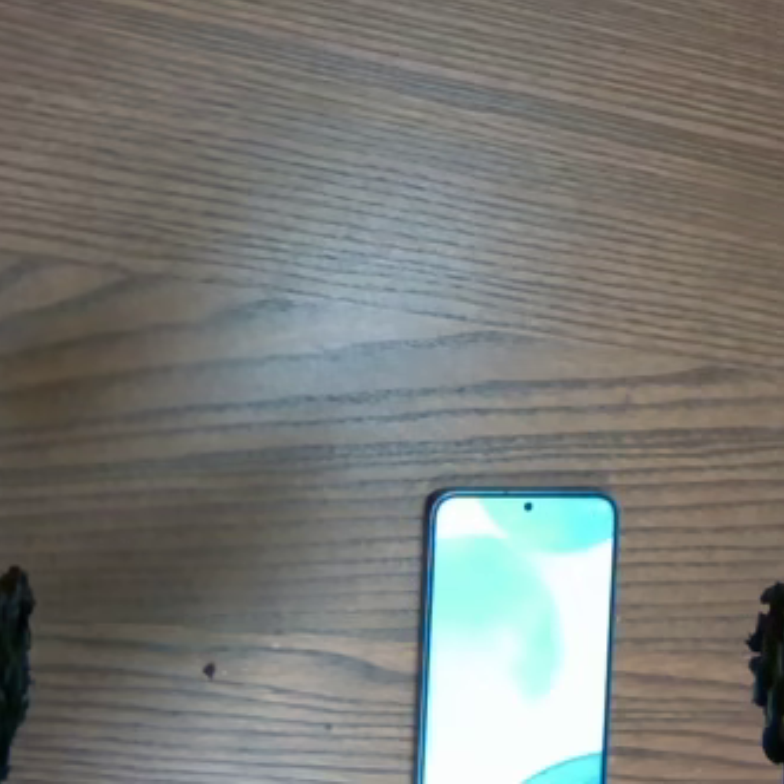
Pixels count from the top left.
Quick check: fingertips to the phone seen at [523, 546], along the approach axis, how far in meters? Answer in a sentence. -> That'd be 0.16 m.
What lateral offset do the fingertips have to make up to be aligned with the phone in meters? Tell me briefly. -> Something like 0.05 m to the right.
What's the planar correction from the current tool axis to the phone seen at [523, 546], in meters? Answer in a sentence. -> Shift 0.05 m to the right and 0.12 m down.
